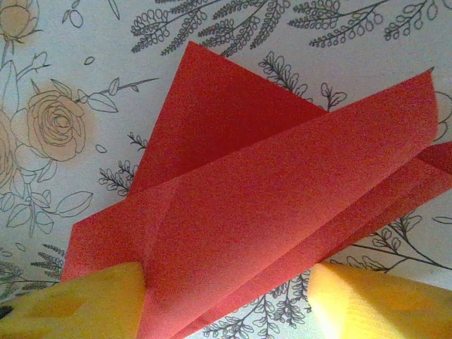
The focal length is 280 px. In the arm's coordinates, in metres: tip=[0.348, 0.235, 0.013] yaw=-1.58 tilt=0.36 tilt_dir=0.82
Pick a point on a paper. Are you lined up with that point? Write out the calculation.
Paper: at (227, 210)
Spot straight below the gripper: (231, 274)
Error right in the picture ≈ 0.000 m
Error up in the picture ≈ 0.024 m
Picture right, in the arm's axes = (cos(yaw), sin(yaw)) = (cos(-1.58), sin(-1.58)) = (-0.009, -1.000)
Picture up, in the arm's axes = (-sin(yaw), cos(yaw)) = (1.000, -0.009)
Move = error right × picture right + error up × picture up = 0.000 × (-0.009, -1.000) + 0.024 × (1.000, -0.009) = (0.024, 0.000) m
Target = tip + move = (0.348, 0.235) + (0.024, 0.000) = (0.372, 0.235) m
Distance to move = √(0.024² + 0.000²) = 0.024 m
Lined up (within 0.02 m)? 0.024 ≥ 0.02, so no
